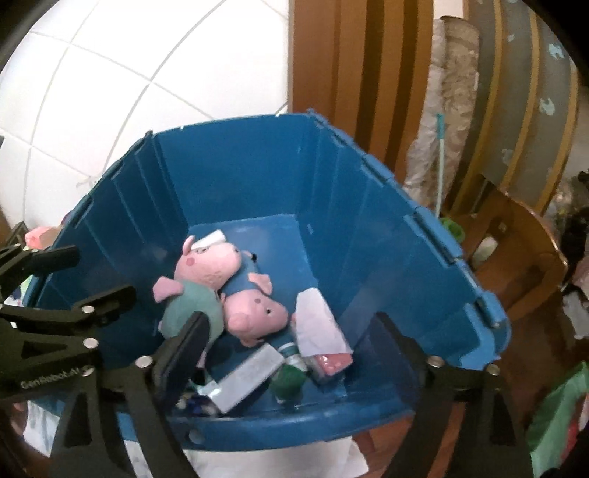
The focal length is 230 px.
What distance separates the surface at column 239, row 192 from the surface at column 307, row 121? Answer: 25.7 cm
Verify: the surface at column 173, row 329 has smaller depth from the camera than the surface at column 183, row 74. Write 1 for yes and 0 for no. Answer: 1
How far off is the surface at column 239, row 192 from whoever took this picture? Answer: 58.4 cm
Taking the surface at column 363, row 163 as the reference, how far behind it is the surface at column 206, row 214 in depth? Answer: 34.0 cm
